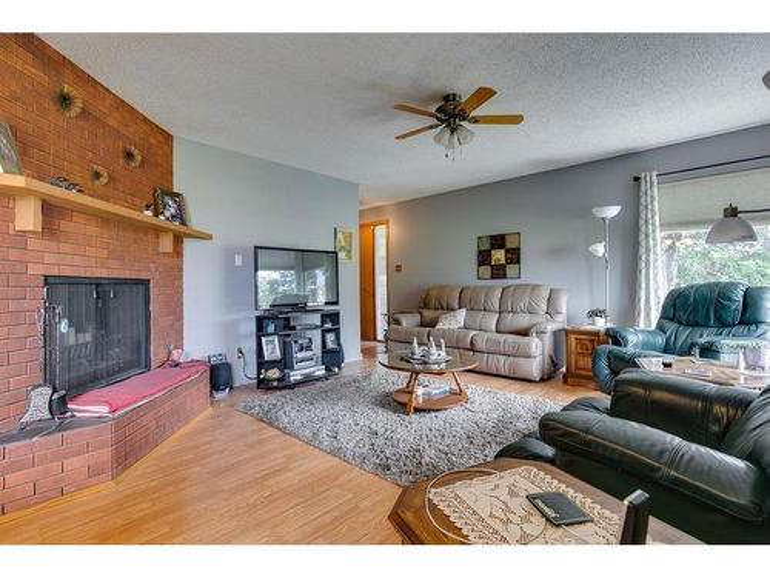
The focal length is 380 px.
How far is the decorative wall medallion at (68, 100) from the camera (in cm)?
225.0
